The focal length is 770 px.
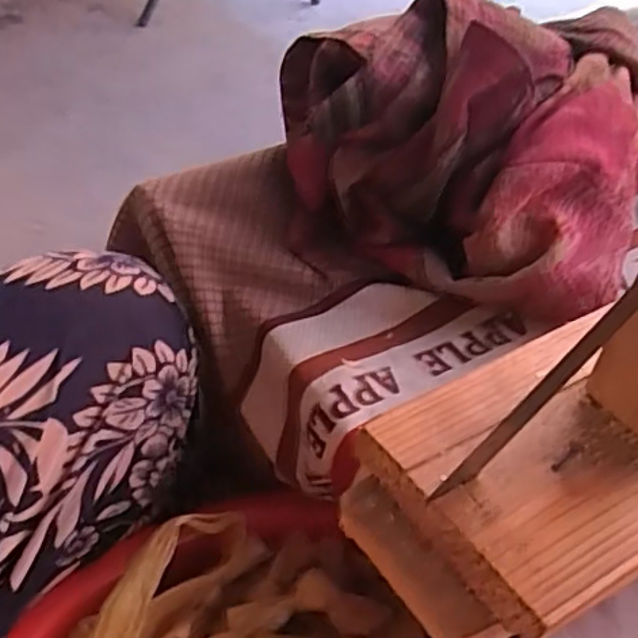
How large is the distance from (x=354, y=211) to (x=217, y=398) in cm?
13.4

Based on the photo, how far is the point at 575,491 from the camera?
24.9 cm

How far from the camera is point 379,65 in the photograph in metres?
0.35

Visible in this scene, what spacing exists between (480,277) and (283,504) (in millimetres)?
153

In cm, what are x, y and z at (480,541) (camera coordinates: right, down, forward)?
(5.0, 6.8, 23.4)

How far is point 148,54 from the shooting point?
1425 mm

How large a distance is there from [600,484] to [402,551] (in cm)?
6.9

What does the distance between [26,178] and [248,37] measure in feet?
1.75

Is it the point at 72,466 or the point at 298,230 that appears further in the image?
the point at 298,230

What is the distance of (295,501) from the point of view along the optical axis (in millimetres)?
393

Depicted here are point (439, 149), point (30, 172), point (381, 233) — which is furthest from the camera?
point (30, 172)

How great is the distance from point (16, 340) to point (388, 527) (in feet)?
0.52

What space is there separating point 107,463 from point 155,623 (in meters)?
0.08

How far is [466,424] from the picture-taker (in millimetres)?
263

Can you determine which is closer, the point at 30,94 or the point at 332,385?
the point at 332,385

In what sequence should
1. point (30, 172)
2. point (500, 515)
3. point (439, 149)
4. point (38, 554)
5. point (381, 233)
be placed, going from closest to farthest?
point (500, 515), point (38, 554), point (439, 149), point (381, 233), point (30, 172)

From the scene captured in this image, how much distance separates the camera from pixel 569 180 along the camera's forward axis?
13.51 inches

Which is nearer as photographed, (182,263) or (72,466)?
(72,466)

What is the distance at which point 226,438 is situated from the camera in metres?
0.44

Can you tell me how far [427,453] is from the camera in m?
0.26

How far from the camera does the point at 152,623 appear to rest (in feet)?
1.13

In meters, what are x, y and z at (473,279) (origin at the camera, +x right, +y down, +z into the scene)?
(0.070, -0.018, 0.348)

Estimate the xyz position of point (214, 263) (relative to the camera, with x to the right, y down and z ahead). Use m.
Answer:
(-0.050, -0.027, 0.370)
